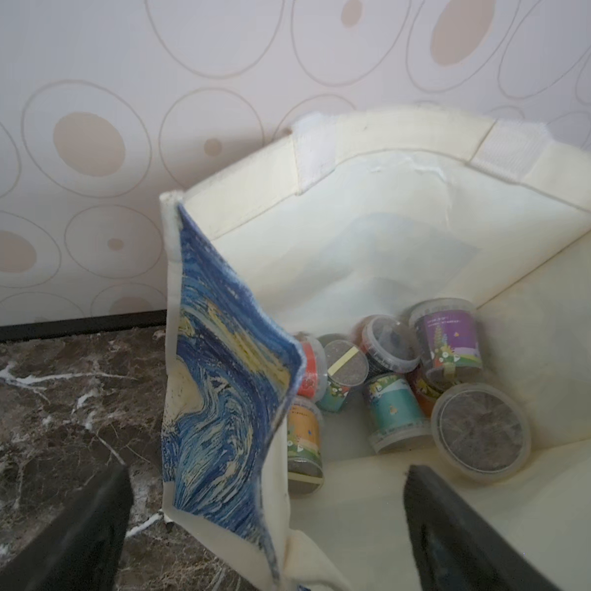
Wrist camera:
How far in the gripper's pointing direction does the open canvas bag located at column 386, row 246 lie beyond the fingertips?

0.23 m

Am I to the right of the open canvas bag located at column 386, row 246, meaning I should slide left?

nope

